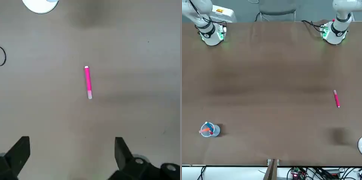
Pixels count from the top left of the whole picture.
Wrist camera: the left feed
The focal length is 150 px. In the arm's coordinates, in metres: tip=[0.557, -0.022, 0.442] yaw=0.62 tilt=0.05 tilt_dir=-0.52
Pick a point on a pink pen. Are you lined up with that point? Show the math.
Pink pen: pixel (88, 81)
Spot straight below the gripper: (78, 85)
Error right in the picture ~ 0.040 m
Error up in the picture ~ 0.017 m
Picture right, in the arm's axes = (cos(yaw), sin(yaw)) = (cos(0.62), sin(0.62)) = (0.814, 0.581)
Picture up, in the arm's axes = (-sin(yaw), cos(yaw)) = (-0.581, 0.814)
Move = error right * picture right + error up * picture up = 0.040 * (0.814, 0.581) + 0.017 * (-0.581, 0.814) = (0.023, 0.037) m
Target = tip + move = (0.557, -0.022) + (0.023, 0.037) = (0.580, 0.015) m
Distance to move = sqrt(0.023**2 + 0.037**2) = 0.044 m
Lined up (within 0.02 m)? 0.044 >= 0.02, so no
